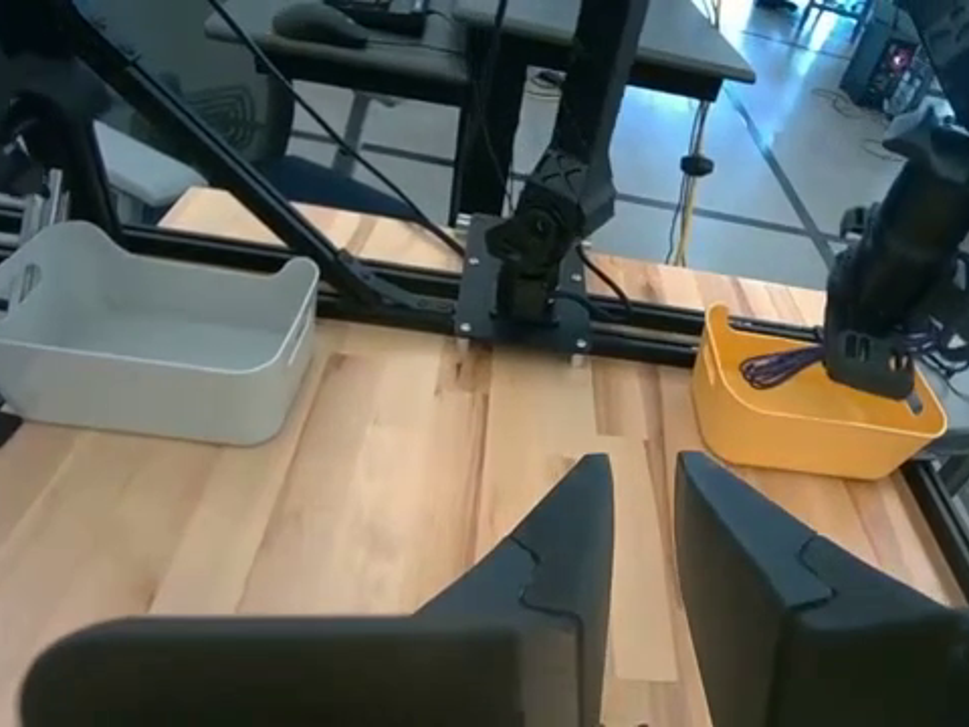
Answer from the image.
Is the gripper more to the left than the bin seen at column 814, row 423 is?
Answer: Yes
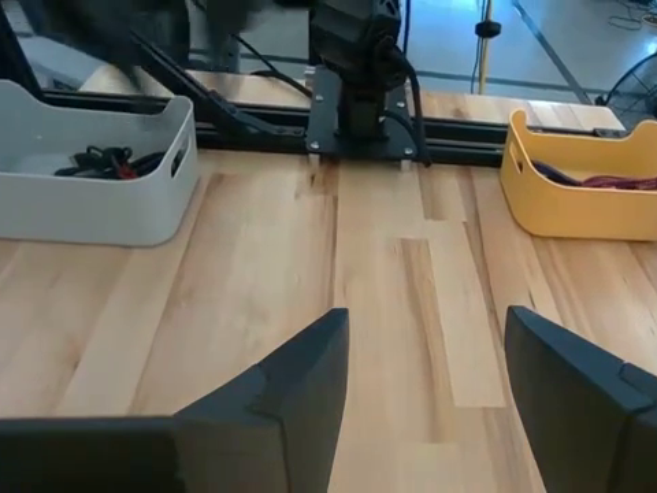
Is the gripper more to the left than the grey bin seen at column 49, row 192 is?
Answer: No
